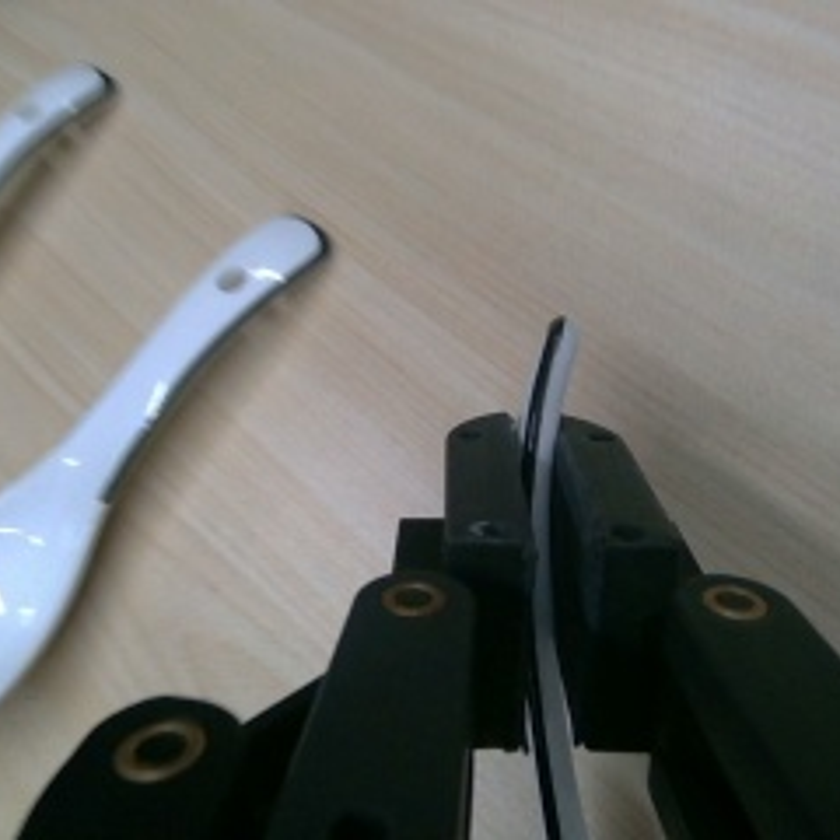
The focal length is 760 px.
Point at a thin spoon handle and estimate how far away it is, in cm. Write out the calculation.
Position in the image: (278, 250)
Opposite edges: (77, 477), (299, 220)
Size in pixels = sqrt((299 - 77)^2 + (477 - 220)^2) = 340 px
Real size ≈ 6.9 cm
Depth = focal length * real size / size in pixels = 760 * 6.9 / 340 = 15.4 cm
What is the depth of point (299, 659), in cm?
14.0
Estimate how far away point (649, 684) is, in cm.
7.4
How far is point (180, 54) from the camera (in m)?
0.191
